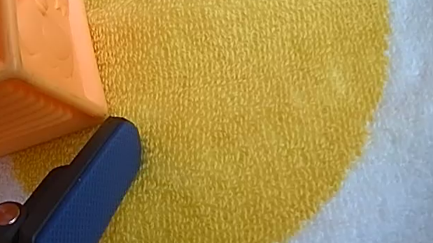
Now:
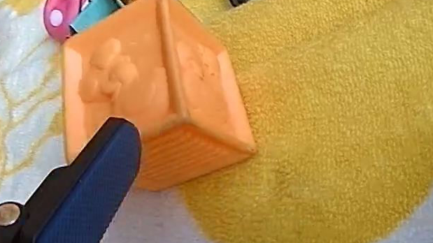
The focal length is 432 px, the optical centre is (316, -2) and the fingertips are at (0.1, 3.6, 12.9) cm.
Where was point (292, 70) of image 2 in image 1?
[160, 12]
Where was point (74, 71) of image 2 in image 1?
out of view
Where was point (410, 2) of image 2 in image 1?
out of view
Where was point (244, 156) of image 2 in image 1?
[93, 121]
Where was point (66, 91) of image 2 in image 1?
out of view
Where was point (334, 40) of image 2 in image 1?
out of view
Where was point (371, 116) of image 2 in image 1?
[260, 80]
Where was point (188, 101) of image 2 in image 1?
[21, 43]
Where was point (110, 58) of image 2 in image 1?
out of view
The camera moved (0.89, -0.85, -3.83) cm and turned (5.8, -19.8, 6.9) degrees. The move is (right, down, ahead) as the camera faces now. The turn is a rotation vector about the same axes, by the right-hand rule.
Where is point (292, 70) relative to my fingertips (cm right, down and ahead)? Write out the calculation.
Match in image 1: (160, 12)
Lens distortion: too large to triangulate
Depth by eye ≈ 17.2 cm
Right of the camera = (x − centre x) × depth / focal length = (292 − 316) × 17.2 / 432 = -1.0 cm
Down from the camera = (y − centre y) × depth / focal length = (70 − (-2)) × 17.2 / 432 = 2.9 cm
From the fingertips = (right, down, depth) − fingertips = (-1.0, 2.9, 17.2) − (0.1, 3.6, 12.9) = (-1.1, -0.7, 4.3) cm
Between the fingers? no
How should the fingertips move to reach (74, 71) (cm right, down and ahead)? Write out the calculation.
Match in image 1: out of view, so can't triangulate
Depth by eye ≈ 14.3 cm
Right of the camera ≈ -9.1 cm
Down from the camera ≈ 2.8 cm
From the fingertips = (right, down, depth) − fingertips = (-9.1, 2.8, 14.3) − (0.1, 3.6, 12.9) = (-9.2, -0.8, 1.4) cm
Between the fingers? no
